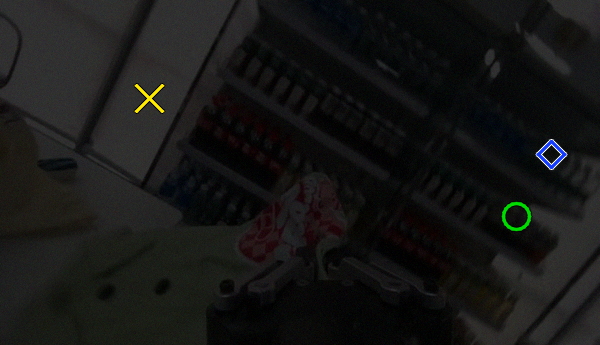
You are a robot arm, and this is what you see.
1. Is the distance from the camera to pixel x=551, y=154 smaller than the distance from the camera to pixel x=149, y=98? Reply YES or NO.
YES
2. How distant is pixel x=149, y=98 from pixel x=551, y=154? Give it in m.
It's about 2.31 metres.
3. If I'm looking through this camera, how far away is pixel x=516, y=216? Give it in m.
1.51 metres.
